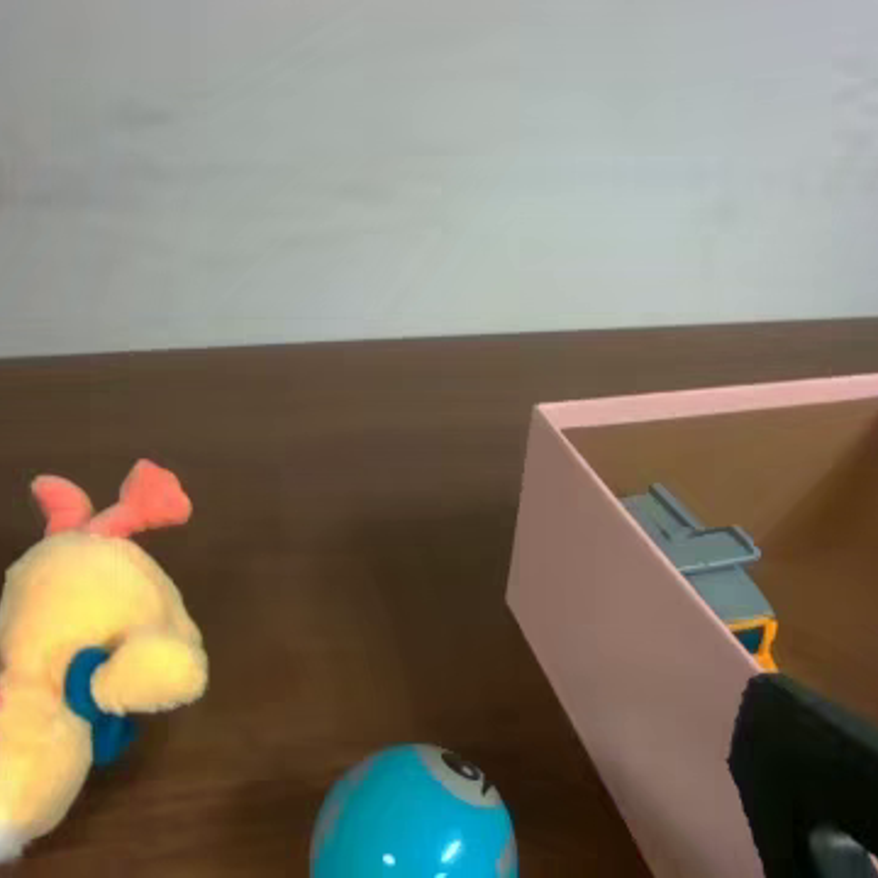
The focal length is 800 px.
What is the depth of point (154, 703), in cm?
26.3
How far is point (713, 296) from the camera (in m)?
0.676
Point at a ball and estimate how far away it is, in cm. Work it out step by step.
Location: (415, 818)
Endpoints: (320, 810), (506, 810)
Span in pixels = 506 - 320 = 186 px
Actual span ~ 5.1 cm
Depth = focal length * actual span / span in pixels = 800 * 5.1 / 186 = 21.9 cm
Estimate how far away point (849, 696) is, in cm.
31.7
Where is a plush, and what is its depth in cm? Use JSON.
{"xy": [89, 647], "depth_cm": 26.8}
